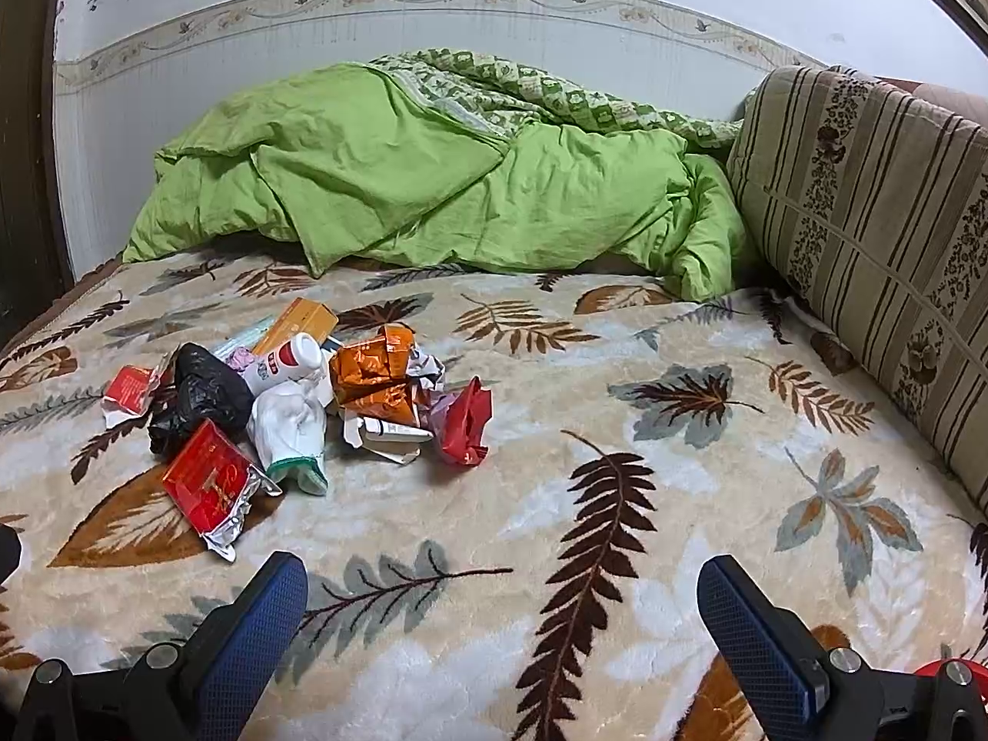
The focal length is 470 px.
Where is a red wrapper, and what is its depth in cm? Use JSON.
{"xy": [457, 416], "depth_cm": 28.8}
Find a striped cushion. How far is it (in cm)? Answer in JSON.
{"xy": [854, 180], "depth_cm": 41.7}
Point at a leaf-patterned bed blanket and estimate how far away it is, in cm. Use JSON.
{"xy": [503, 635], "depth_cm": 21.4}
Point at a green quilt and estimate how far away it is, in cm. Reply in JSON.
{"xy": [431, 155], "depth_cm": 62.0}
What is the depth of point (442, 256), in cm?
68.0
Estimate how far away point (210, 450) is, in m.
0.253
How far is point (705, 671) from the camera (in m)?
0.197
